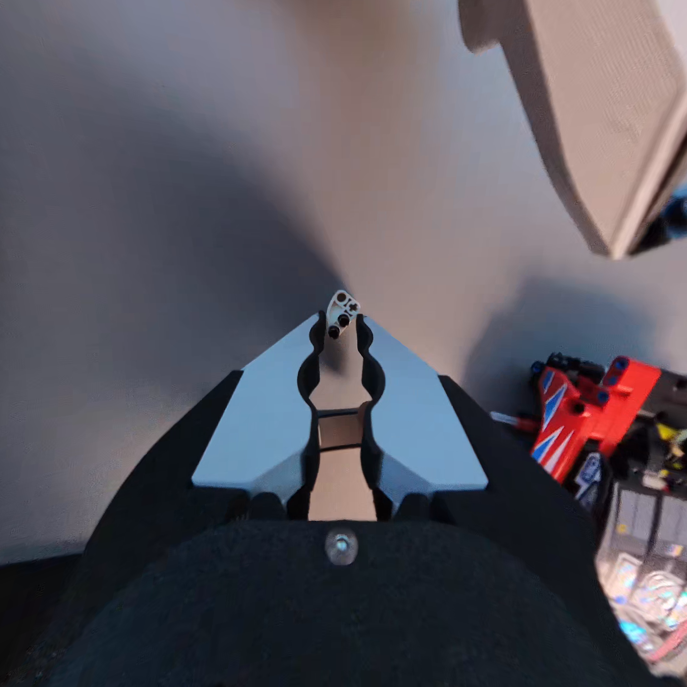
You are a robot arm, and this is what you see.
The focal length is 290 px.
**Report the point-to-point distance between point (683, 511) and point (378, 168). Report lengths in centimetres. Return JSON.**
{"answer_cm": 20.9}

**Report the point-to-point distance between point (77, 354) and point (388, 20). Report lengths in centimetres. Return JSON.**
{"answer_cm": 22.2}

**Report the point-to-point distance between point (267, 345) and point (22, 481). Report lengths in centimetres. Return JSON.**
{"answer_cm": 17.1}

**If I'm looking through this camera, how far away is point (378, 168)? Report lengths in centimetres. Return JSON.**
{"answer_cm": 14.1}

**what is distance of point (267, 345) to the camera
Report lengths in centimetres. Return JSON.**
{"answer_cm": 16.1}

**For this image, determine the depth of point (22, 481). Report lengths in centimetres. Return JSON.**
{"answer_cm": 17.2}

